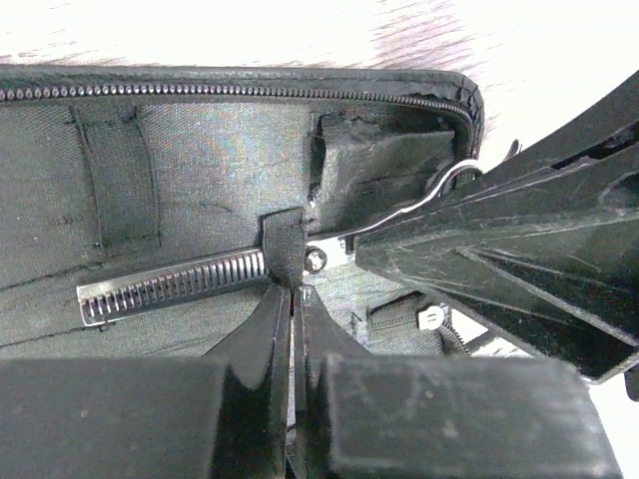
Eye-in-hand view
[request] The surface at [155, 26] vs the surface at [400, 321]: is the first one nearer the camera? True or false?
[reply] true
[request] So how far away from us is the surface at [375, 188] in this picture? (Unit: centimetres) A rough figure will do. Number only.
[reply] 16
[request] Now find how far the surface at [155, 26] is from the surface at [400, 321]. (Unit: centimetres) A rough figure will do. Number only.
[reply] 14
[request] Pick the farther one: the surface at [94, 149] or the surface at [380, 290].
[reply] surface at [380, 290]
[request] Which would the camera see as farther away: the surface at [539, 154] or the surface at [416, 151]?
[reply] surface at [416, 151]
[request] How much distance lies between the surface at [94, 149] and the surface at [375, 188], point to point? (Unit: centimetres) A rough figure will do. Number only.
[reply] 9
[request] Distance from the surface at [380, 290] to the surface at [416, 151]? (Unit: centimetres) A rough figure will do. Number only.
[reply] 6
